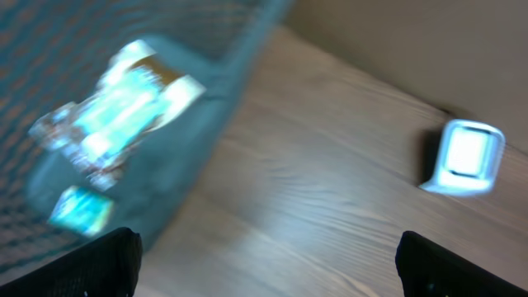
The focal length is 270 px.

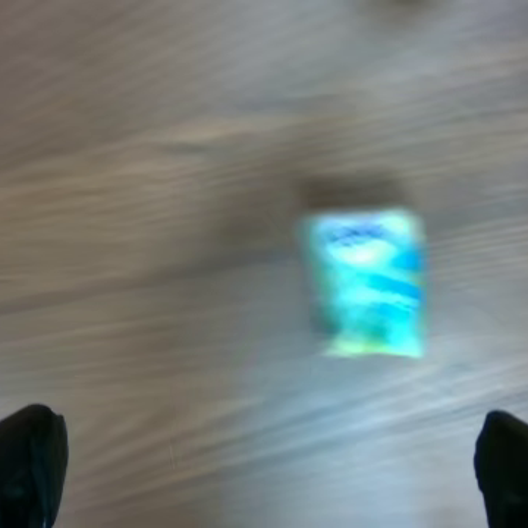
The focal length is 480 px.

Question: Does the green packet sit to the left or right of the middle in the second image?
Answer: right

